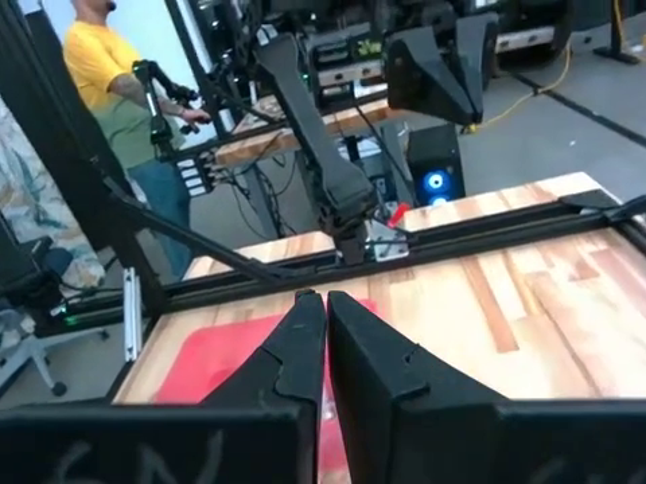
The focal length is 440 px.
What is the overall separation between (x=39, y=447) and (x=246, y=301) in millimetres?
706

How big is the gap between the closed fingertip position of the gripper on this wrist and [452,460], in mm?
64

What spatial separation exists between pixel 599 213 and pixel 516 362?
0.295 m

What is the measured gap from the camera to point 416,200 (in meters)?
2.041

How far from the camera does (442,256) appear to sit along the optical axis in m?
0.681

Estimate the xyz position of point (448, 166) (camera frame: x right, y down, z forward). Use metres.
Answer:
(0.551, -0.337, 1.976)

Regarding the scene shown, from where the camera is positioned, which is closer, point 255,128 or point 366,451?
point 366,451

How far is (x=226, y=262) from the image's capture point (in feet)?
2.310

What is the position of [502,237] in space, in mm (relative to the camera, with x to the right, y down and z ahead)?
(265, -7, 670)

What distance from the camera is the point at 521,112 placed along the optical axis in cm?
360.6

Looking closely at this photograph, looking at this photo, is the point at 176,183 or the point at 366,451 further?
the point at 176,183

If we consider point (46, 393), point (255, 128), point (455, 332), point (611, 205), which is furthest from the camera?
point (46, 393)

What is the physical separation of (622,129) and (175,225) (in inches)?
120.39

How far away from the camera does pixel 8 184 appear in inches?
101.75

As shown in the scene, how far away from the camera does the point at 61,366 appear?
2220 mm

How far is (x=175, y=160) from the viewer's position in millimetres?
1824

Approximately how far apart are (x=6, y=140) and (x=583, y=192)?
3176 millimetres

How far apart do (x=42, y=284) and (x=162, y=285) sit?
0.250m

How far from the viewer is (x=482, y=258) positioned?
0.659 m

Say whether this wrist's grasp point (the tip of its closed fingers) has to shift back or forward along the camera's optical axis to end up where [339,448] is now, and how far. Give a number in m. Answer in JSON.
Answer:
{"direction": "forward", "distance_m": 0.295}

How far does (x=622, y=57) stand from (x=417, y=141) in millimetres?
2869

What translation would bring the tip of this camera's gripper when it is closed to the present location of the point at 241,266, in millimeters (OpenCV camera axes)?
(-136, 23, 599)

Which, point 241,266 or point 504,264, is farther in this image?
point 241,266

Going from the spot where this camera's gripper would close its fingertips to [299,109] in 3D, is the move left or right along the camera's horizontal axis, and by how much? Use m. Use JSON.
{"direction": "left", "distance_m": 0.037}

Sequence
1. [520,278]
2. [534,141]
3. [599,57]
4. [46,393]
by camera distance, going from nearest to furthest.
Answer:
[520,278] → [46,393] → [534,141] → [599,57]

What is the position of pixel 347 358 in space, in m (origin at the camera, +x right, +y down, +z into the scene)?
(0.005, 0.022, 0.084)

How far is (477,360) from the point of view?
50.0 centimetres
